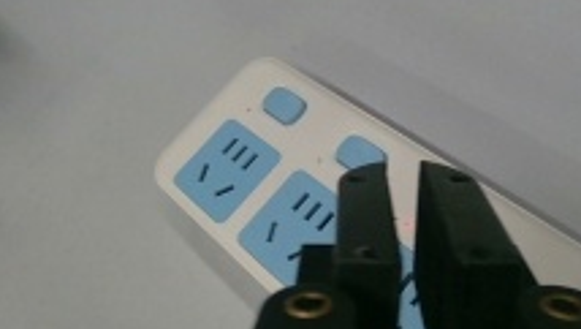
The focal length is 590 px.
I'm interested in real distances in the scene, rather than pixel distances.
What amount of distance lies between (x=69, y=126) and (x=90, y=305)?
0.107m

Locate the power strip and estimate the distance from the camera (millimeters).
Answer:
[234,172], 224 millimeters

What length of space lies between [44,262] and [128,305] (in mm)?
57

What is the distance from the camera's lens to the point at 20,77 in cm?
36.2

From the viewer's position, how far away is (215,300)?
235mm

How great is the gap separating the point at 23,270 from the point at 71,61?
0.126m

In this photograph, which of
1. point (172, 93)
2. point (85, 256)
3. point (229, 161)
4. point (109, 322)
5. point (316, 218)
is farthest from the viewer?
point (172, 93)

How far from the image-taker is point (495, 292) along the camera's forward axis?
0.205ft

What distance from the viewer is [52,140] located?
322 millimetres

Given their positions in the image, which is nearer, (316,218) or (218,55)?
(316,218)

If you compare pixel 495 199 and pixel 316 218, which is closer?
pixel 495 199

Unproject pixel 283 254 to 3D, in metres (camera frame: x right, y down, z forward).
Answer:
(-0.002, 0.030, 0.199)

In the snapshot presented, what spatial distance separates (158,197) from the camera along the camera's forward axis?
0.274 m

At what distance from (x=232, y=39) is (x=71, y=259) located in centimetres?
13.0

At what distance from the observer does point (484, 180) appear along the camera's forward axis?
214 millimetres

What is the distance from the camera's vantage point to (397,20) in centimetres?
26.7

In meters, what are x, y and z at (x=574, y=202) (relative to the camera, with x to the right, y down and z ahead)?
(0.098, 0.013, 0.196)

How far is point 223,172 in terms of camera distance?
8.90 inches
